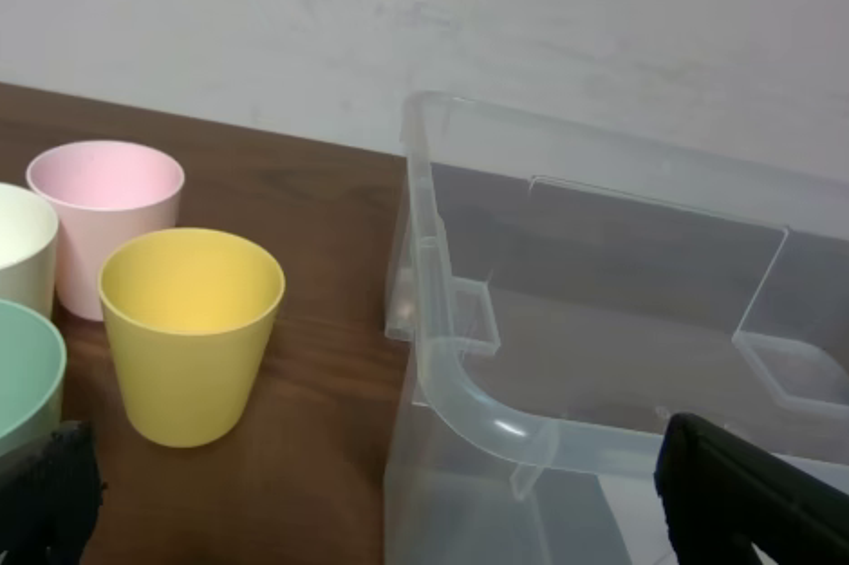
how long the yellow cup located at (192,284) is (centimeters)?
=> 10.0 cm.
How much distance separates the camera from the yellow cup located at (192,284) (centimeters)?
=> 29.3 cm.
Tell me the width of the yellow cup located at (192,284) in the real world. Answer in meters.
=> 0.071 m.
